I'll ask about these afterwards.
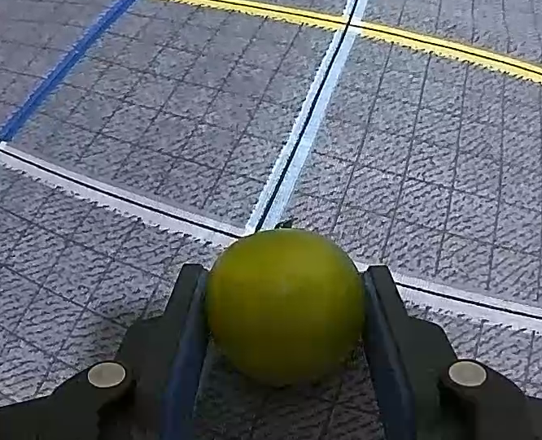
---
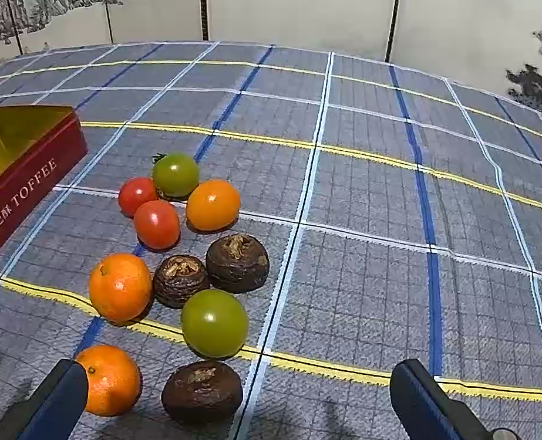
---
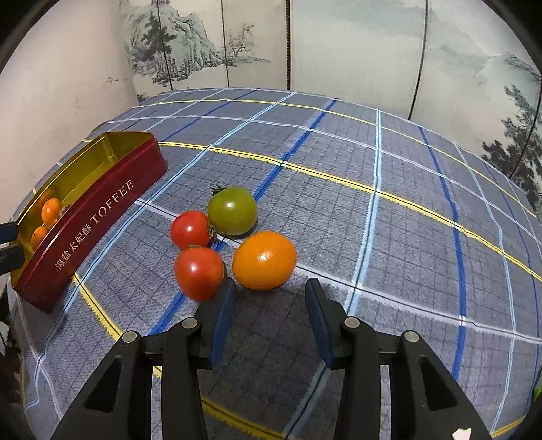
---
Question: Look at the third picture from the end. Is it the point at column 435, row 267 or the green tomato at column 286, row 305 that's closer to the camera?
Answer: The green tomato at column 286, row 305.

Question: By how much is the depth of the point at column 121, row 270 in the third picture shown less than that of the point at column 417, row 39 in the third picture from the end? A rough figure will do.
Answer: 52 millimeters.

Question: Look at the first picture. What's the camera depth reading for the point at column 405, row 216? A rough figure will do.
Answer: 147 millimeters.

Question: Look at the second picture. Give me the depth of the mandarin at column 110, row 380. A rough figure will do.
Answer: 149 millimeters.

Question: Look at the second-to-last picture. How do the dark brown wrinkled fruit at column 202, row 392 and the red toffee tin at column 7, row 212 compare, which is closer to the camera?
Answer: The dark brown wrinkled fruit.

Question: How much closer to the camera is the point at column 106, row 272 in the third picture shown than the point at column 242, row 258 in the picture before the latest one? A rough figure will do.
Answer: 75 millimeters.

